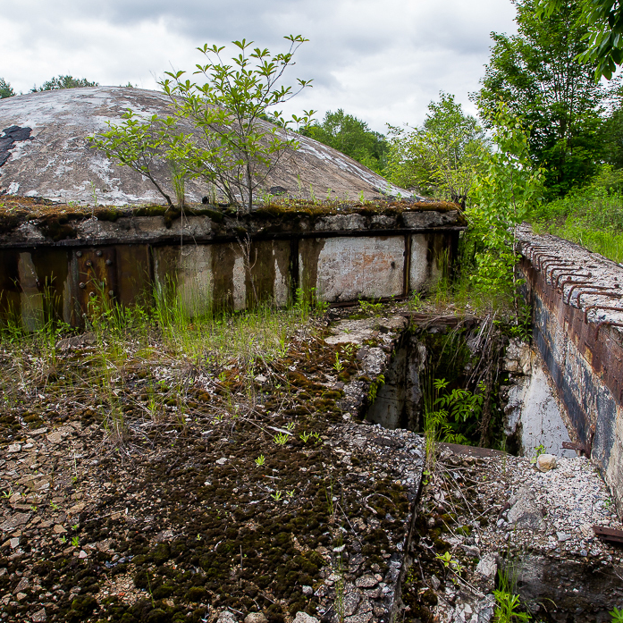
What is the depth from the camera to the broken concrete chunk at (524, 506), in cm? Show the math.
Edges: (524, 488), (524, 528)
Physical span across the view ~ 17.5 cm
Span in pixels = 528 - 488 = 40 px
Focal length ~ 480 px
Depth = focal length * physical span / span in pixels = 480 * 17.5 / 40 = 210.0 cm
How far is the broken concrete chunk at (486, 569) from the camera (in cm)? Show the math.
Edges: (489, 552), (482, 591)
Physical span across the view ~ 15.3 cm
Span in pixels = sqrt((489 - 482)**2 + (591 - 552)**2) = 40 px
Depth = focal length * physical span / span in pixels = 480 * 15.3 / 40 = 183.6 cm
